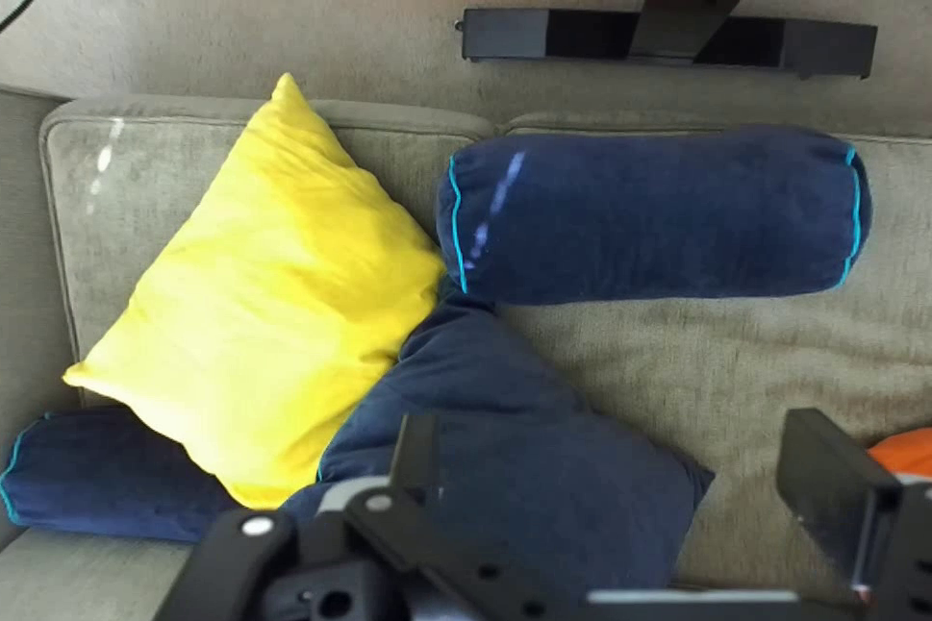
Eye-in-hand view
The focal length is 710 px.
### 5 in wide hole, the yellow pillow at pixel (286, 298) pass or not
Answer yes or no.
no

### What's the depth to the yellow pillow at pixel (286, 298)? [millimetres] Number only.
729

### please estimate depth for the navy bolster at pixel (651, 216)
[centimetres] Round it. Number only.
68

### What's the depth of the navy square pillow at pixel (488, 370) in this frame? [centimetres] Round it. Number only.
72

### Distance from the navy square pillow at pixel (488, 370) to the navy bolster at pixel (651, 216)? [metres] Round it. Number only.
0.22

